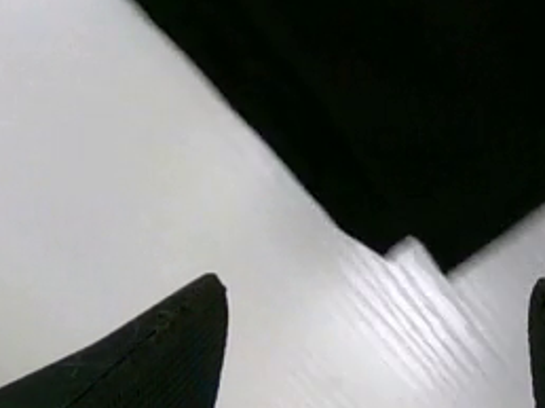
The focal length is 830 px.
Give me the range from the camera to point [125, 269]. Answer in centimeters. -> 29.8
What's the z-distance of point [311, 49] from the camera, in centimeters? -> 23.3
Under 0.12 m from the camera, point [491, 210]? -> No
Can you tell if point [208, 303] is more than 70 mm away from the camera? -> Yes
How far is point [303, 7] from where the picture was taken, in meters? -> 0.228
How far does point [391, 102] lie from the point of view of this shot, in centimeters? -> 23.1
